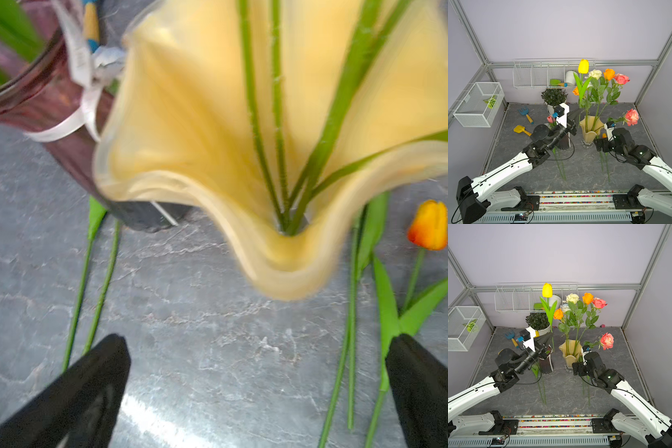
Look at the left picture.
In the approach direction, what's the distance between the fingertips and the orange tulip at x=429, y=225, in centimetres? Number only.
16.0
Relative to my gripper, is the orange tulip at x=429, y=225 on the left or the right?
right
